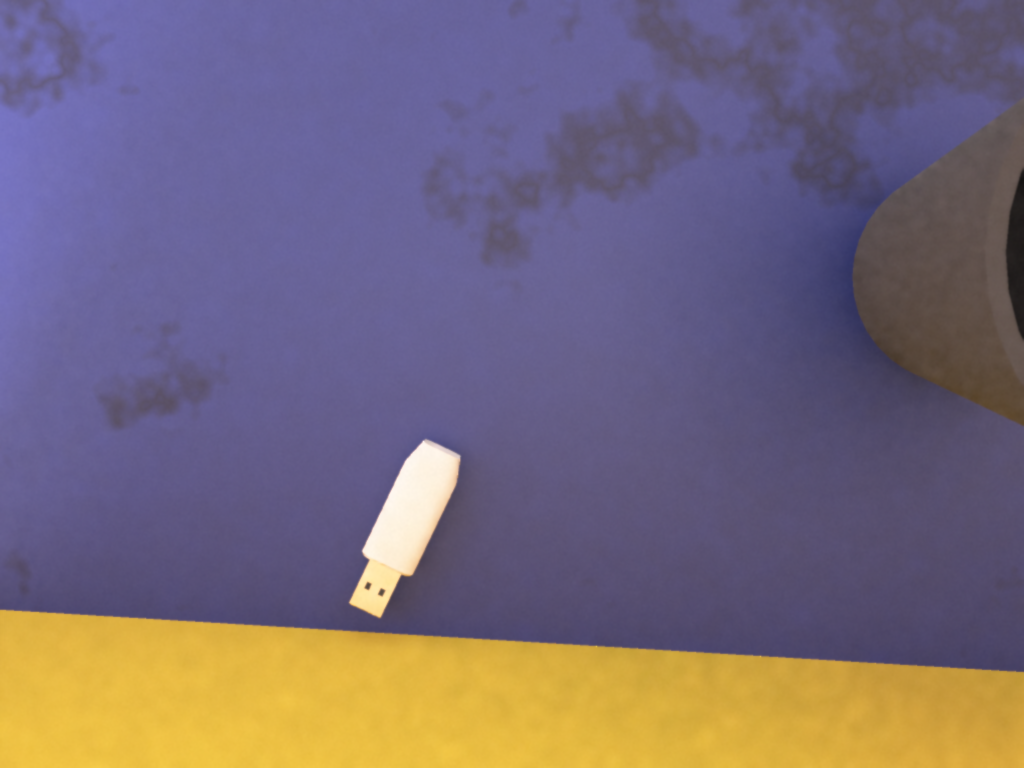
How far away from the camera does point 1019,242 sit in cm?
29.3

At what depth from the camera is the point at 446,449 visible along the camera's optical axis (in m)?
0.297

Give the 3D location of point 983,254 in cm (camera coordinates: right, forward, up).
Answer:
(7.0, 18.6, 1.9)

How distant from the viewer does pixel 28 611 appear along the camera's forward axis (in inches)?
11.92

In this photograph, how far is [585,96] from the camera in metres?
0.296

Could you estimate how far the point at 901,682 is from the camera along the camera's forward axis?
0.287m

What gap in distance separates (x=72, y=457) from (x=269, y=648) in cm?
6.8

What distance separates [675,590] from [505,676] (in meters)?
0.052

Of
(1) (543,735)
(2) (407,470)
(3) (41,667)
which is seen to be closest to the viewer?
(1) (543,735)

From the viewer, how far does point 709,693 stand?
26.9 cm

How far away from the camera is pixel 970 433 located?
0.984 feet

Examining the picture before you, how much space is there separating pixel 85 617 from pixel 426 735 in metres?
0.111

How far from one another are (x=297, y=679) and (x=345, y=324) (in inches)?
3.34

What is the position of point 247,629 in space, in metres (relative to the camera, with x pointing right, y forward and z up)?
(-0.063, 0.299, -0.059)

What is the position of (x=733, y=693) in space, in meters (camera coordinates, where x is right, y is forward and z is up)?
(0.048, 0.270, -0.067)

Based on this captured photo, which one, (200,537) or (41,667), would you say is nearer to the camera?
(41,667)

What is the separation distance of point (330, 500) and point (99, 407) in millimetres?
60

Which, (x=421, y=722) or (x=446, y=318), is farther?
(x=446, y=318)

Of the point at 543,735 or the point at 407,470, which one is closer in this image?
the point at 543,735

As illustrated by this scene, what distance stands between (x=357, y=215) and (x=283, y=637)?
3.98 inches

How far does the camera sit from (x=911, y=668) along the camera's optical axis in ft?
0.985

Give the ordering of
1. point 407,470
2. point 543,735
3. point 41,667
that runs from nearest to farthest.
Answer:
point 543,735, point 41,667, point 407,470

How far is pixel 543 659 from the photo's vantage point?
0.288 m
